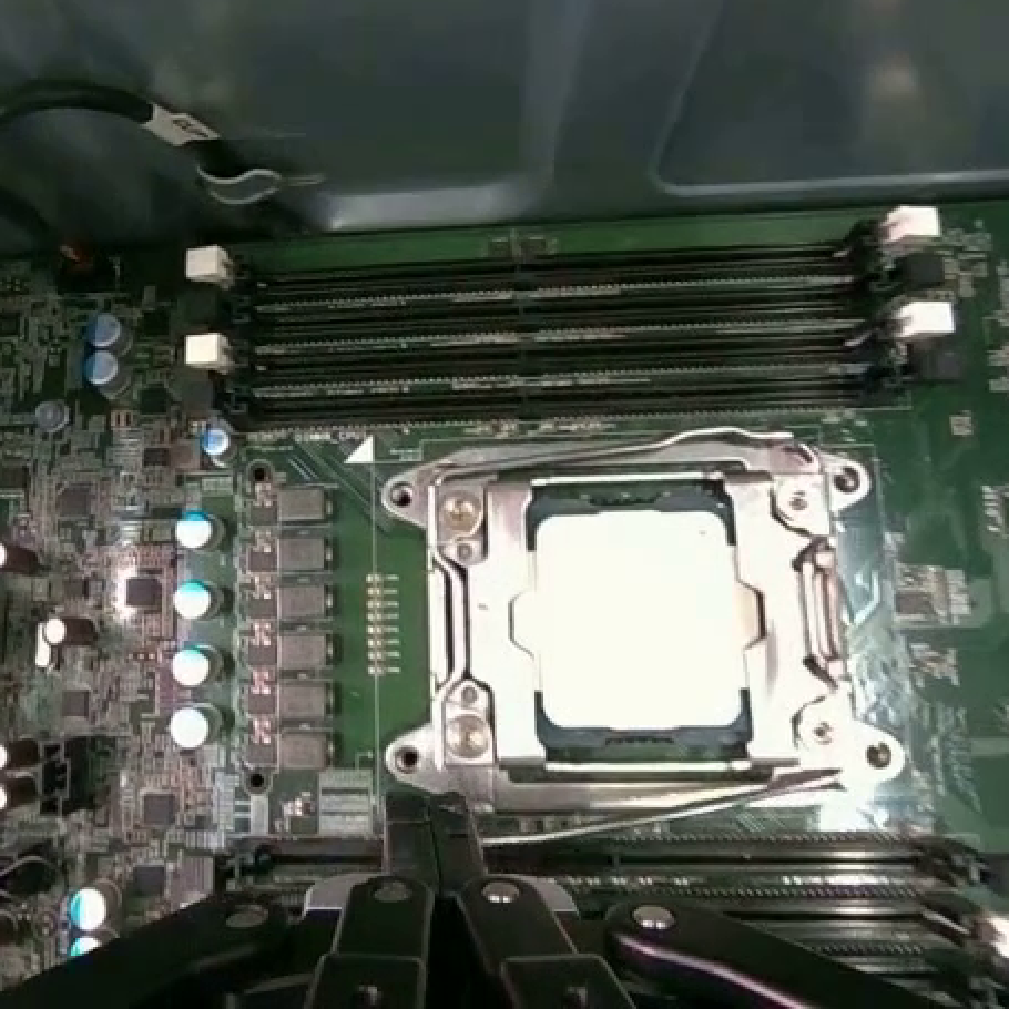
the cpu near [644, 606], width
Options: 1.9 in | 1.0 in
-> 1.9 in
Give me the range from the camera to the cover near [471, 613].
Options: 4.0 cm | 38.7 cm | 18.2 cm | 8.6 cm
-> 18.2 cm
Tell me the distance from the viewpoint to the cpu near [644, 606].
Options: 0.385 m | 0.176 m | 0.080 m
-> 0.176 m
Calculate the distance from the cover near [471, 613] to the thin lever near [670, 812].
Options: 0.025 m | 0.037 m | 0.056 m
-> 0.056 m
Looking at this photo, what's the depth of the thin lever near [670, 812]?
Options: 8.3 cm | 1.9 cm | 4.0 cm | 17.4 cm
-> 17.4 cm
